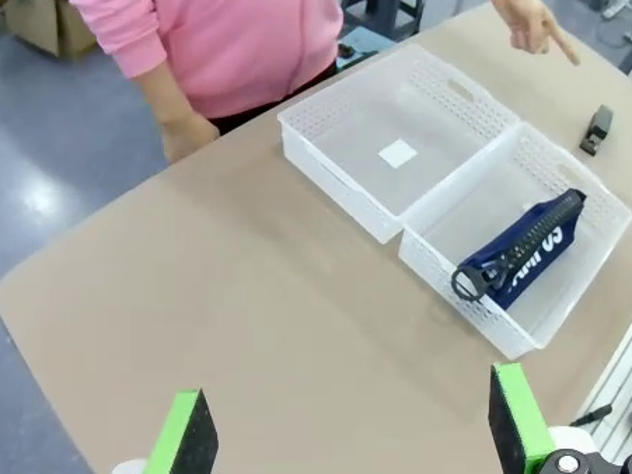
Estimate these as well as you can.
I need the actual distance from the point at x=126, y=434 to the point at x=138, y=240, not the on-screen one. (Unit: cm)
About 23.9 cm
What distance is the point at x=138, y=240 from the camera at? (Unit: cm)
About 60.7 cm
Between the point at x=265, y=396 and the point at x=136, y=251, how far is it? (Unit: cm)
About 23.7 cm
From the point at x=339, y=466, how far is the point at x=13, y=17? (Unit: cm)
About 258.6 cm
What's the distance from my viewpoint to the point at x=126, y=434? (Unit: cm)
About 48.1 cm
